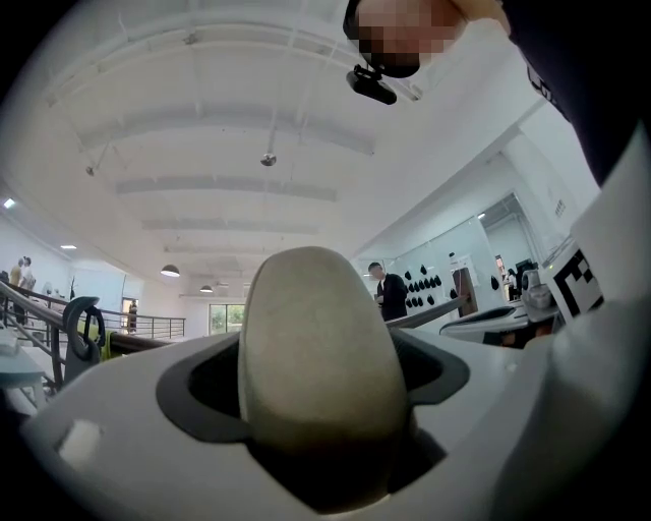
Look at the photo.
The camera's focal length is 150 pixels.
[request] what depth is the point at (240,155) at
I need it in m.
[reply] 2.284 metres
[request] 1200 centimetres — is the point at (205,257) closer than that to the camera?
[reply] yes
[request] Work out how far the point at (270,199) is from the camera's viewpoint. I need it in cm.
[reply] 344.5 centimetres
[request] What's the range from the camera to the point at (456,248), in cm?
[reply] 273.8 centimetres
